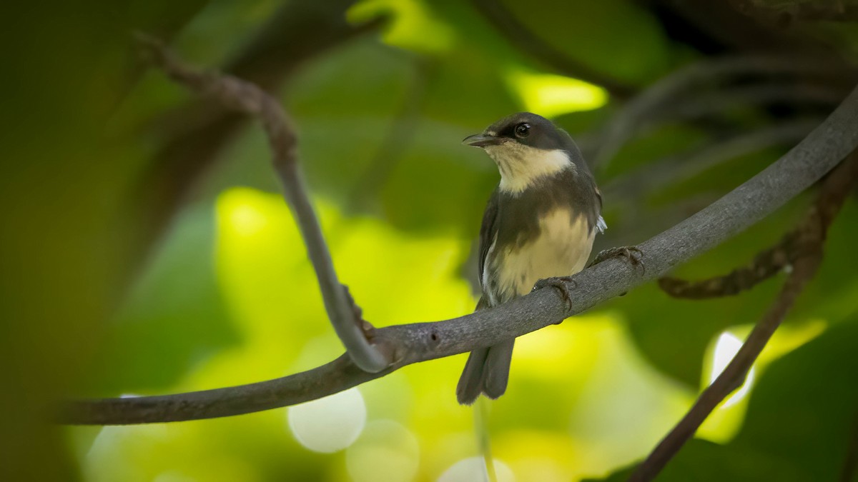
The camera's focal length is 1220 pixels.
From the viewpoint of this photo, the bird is 46.9 centimetres away.
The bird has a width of 4.2 centimetres.
